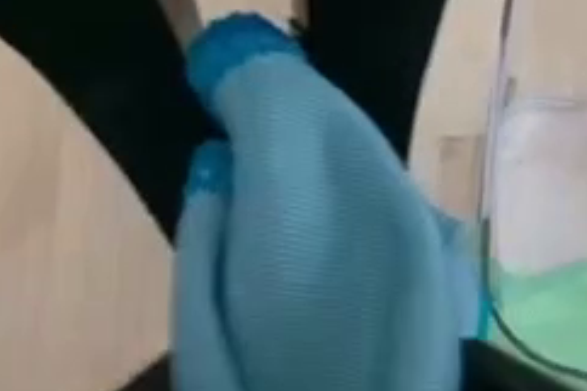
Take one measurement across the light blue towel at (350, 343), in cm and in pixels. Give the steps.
Real size ≈ 3.0 cm
Opposite edges: (175, 352), (458, 338)
Size in the image = √((458 − 175)² + (352 − 338)²) = 283 px
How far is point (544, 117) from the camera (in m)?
0.377
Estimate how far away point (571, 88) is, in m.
0.380
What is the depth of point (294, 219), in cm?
8.3
